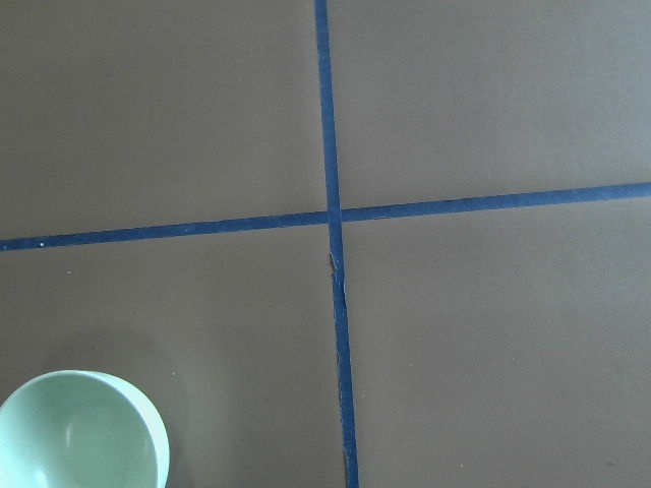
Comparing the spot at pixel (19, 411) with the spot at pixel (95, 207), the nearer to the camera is the spot at pixel (19, 411).
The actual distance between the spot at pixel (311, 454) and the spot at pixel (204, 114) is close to 0.286 metres.
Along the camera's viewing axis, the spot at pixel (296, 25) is 0.387 metres out.
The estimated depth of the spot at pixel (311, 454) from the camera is 0.361 metres.
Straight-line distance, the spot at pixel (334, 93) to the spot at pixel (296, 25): 0.066 metres.
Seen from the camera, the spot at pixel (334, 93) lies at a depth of 0.379 metres.
